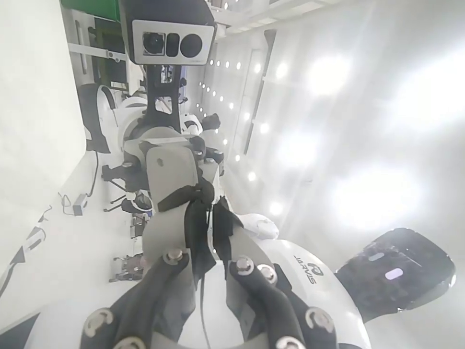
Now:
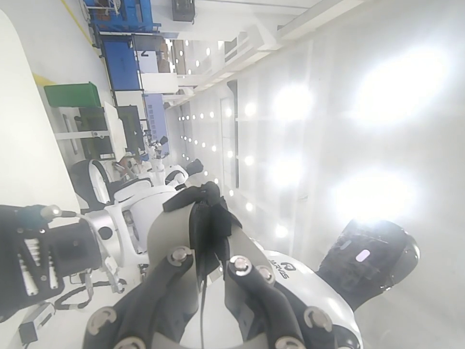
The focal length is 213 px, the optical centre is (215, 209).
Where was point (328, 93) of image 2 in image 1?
[372, 74]
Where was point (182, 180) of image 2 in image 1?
[195, 133]
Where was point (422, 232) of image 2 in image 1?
hidden
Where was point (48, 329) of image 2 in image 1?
[37, 253]
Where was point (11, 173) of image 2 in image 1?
[9, 80]
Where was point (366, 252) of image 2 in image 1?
[399, 271]
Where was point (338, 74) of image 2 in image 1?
[390, 53]
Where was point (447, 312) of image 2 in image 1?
[404, 315]
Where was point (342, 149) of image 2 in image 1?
[364, 141]
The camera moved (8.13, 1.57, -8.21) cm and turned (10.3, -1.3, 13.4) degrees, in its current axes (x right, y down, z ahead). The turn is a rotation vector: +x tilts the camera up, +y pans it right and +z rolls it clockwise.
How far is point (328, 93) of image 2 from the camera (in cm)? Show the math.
Match in image 1: (372, 74)
Lens distortion: small
Without the rotation = (372, 74) rotated by (-10.3, 1.3, -13.4) degrees = (335, 92)
Shift in x = 335 - 328 = 7 px, too small to triangulate
Depth ≈ 465.3 cm
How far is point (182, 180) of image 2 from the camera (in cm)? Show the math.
Match in image 1: (195, 133)
Lens distortion: small
Without the rotation = (195, 133) rotated by (-10.3, 1.3, -13.4) degrees = (189, 180)
Shift in x = 189 - 182 = 7 px, too small to triangulate
Depth ≈ 265.6 cm
